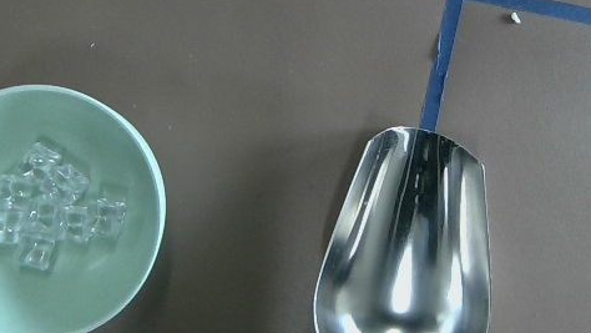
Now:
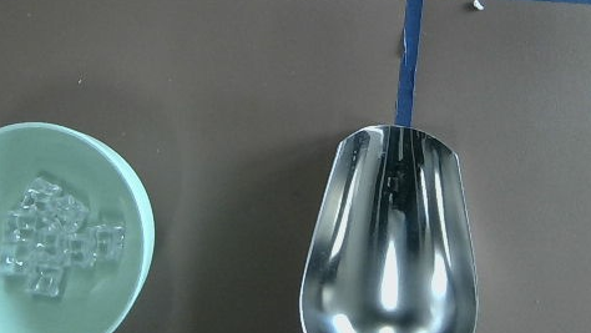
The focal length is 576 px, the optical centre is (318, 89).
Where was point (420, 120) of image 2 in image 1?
[446, 126]
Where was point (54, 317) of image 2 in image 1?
[43, 292]
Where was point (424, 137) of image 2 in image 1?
[451, 144]
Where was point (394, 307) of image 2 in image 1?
[405, 310]
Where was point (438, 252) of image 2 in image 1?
[455, 260]
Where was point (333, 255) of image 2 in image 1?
[350, 253]
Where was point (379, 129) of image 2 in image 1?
[405, 130]
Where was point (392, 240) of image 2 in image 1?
[410, 243]
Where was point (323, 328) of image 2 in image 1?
[331, 327]
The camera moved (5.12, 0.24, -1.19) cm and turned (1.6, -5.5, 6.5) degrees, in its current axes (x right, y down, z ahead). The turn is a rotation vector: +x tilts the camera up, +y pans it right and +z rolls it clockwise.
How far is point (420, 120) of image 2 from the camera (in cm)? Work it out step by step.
Same point in image 1: (446, 126)
Lens distortion: small
Without the rotation = (446, 126) rotated by (-1.6, 5.5, -6.5) degrees = (510, 125)
Disparity in x = 510 − 420 = 90 px
Pixels from centre = 510 − 318 = 192 px
Depth = (focal length × move right − pixels from centre × move ahead) ÷ disparity = (576 × 5.12 − 192 × (-1.19)) ÷ 90 = (2949.12 − (-228.48)) ÷ 90 = 3177.6 ÷ 90 = 35.3 cm
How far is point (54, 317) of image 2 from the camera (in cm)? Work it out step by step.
Same point in image 1: (43, 292)
Lens distortion: small
Without the rotation = (43, 292) rotated by (-1.6, 5.5, -6.5) degrees = (130, 328)
Disparity in x = 130 − 54 = 76 px
Pixels from centre = 130 − 318 = -188 px
Depth = (focal length × move right − pixels from centre × move ahead) ÷ disparity = (576 × 5.12 − (-188) × (-1.19)) ÷ 76 = (2949.12 − 223.72) ÷ 76 = 2725.4 ÷ 76 = 35.9 cm
